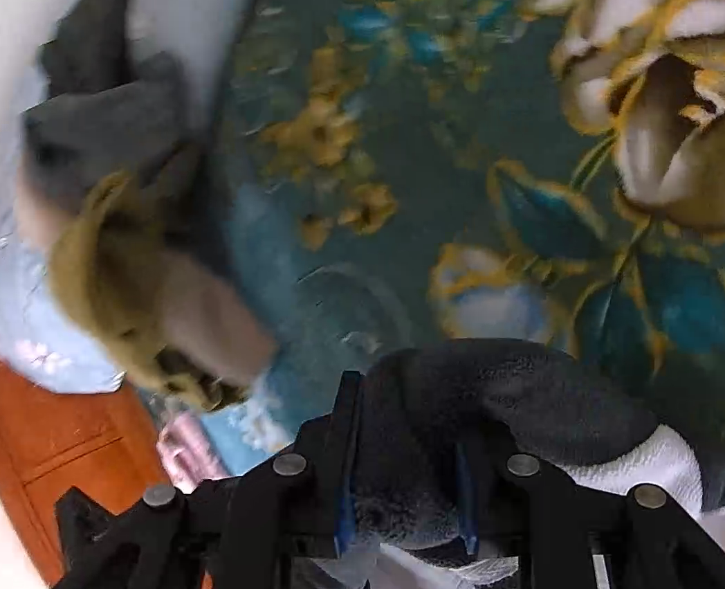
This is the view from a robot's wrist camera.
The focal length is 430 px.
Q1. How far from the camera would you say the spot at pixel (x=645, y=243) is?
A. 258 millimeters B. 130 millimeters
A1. B

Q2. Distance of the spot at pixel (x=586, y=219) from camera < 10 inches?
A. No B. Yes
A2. B

